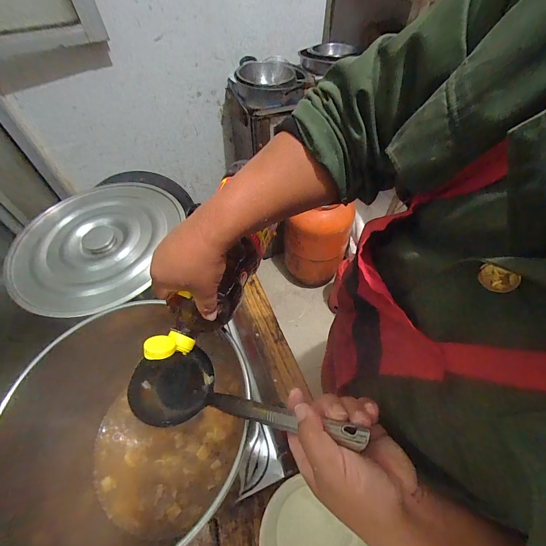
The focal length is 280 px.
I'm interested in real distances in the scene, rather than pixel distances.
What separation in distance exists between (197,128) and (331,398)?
1.29m

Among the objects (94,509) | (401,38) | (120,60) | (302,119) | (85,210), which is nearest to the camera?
(401,38)

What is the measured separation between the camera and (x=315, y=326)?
4.701 feet

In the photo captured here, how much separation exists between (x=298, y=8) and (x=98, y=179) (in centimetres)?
105.6

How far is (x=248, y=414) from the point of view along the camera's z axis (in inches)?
13.33

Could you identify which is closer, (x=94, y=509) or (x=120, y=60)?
(x=94, y=509)

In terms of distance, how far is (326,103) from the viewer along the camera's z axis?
29.5 cm

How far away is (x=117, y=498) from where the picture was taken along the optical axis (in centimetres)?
54.7

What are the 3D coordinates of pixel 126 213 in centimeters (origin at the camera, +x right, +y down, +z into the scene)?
(-33.8, -13.7, 66.8)

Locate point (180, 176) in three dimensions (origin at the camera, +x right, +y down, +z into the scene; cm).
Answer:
(-44.8, -47.1, 140.5)

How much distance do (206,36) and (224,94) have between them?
21.8 centimetres

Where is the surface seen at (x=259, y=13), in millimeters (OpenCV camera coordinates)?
(-46, -932, 1032)

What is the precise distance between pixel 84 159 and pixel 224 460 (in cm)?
123.6

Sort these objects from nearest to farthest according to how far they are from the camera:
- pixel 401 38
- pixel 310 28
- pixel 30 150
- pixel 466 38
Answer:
pixel 466 38 → pixel 401 38 → pixel 30 150 → pixel 310 28

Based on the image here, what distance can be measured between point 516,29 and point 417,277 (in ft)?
0.56

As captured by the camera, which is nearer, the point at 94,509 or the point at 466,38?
the point at 466,38

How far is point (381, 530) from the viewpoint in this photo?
0.685 ft

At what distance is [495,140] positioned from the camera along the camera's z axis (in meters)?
0.18

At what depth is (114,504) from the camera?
0.54 m

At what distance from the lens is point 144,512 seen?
0.53m

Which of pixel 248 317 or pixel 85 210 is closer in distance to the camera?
pixel 85 210

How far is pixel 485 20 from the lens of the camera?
0.19m

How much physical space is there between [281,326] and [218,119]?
991mm
